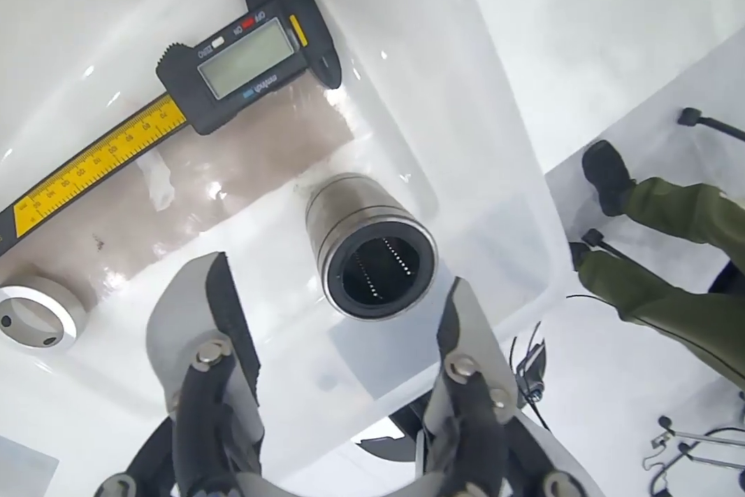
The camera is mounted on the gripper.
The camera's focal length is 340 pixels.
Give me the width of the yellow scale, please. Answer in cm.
1.5
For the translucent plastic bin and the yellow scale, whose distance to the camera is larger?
translucent plastic bin
